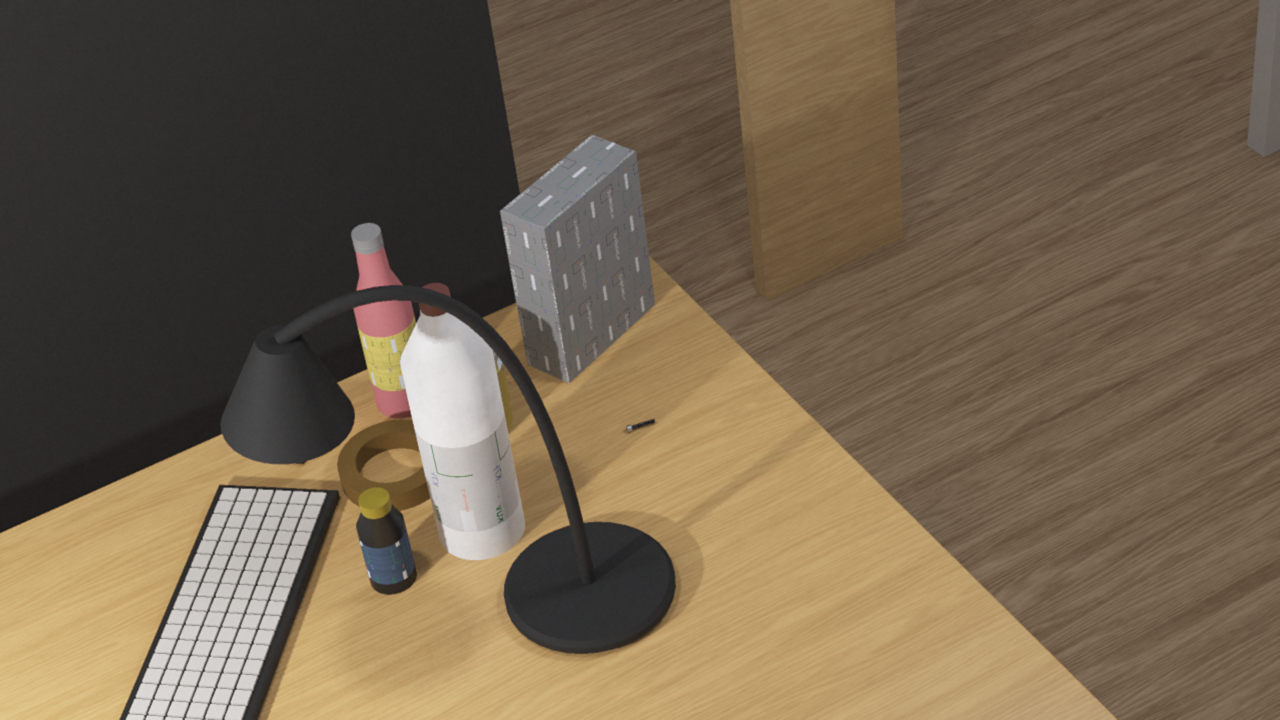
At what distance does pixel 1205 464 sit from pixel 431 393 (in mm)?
1732

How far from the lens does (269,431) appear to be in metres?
2.00

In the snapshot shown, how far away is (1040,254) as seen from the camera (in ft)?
13.04

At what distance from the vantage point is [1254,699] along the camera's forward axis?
321.6 cm

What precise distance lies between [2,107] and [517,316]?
2.006ft

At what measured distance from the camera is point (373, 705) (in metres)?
2.21

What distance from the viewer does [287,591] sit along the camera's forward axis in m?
2.31

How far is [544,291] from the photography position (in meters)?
2.45

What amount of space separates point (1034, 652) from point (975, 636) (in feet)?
0.19

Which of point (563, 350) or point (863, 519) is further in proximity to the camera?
point (563, 350)

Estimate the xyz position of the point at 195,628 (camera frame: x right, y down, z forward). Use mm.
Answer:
(-434, 262, 2287)

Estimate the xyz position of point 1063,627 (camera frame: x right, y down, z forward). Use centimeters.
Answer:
(60.5, 38.2, 334.8)

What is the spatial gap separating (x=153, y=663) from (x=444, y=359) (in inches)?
16.40

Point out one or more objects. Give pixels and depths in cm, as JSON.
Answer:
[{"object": "bottle", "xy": [462, 435], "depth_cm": 223.0}, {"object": "box", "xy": [579, 257], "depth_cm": 245.6}]

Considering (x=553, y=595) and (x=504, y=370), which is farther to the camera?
(x=504, y=370)

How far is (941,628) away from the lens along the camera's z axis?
2212 mm

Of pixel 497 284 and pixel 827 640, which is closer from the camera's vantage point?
pixel 827 640

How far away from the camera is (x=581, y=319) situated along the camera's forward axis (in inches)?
98.46
